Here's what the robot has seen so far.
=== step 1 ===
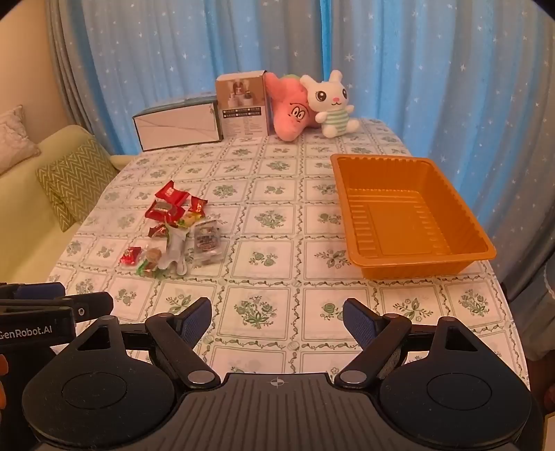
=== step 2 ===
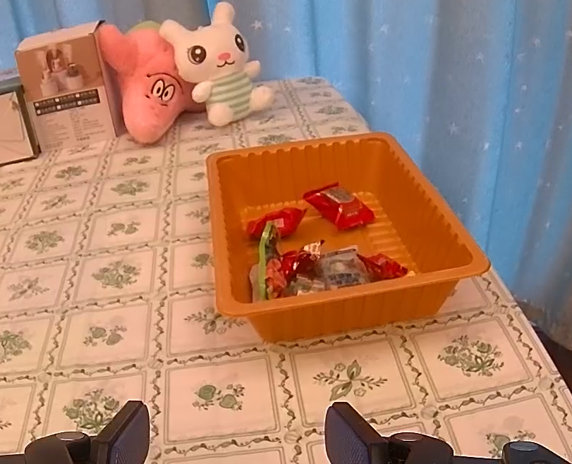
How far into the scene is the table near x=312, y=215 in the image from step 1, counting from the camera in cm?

44.5

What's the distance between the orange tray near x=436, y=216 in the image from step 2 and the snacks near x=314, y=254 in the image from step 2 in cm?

12.0

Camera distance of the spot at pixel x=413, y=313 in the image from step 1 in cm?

29.2

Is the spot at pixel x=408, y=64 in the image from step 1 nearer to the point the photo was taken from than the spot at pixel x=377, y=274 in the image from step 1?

no

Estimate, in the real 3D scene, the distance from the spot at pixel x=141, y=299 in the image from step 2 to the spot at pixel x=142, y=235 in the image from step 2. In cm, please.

11.4

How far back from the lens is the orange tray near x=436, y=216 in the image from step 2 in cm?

47.7

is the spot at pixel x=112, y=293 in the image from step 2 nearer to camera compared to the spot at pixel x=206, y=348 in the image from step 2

no

